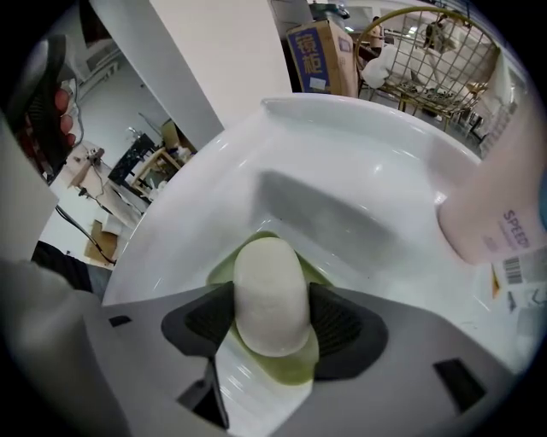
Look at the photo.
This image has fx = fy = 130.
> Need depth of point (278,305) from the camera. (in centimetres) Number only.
7.6
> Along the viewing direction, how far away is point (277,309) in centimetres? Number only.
7.6
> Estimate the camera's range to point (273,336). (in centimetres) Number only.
6.8
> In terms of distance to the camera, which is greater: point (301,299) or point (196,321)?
point (301,299)
